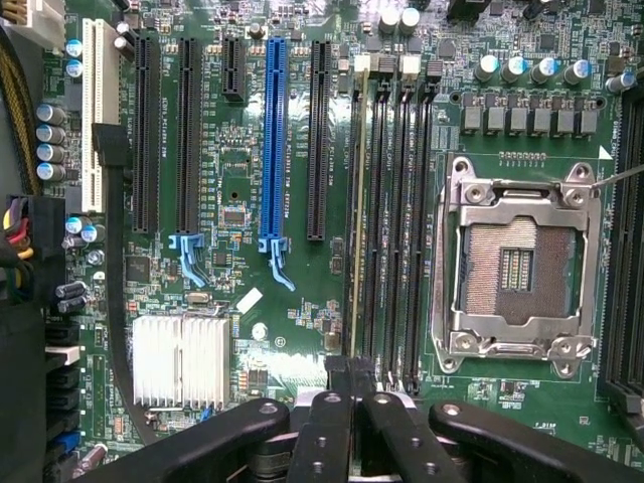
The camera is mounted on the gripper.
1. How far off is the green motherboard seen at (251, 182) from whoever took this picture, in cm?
19.2 centimeters from the camera.
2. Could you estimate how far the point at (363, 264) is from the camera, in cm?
Estimated at 19.1 centimeters.
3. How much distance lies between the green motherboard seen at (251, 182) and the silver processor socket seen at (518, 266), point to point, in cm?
Straight line: 13.5 centimeters.
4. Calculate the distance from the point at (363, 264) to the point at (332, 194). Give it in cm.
It comes to 3.7 centimeters.
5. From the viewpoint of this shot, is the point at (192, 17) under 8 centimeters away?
No.
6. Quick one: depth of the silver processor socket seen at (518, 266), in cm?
Maybe 18.8 centimeters.
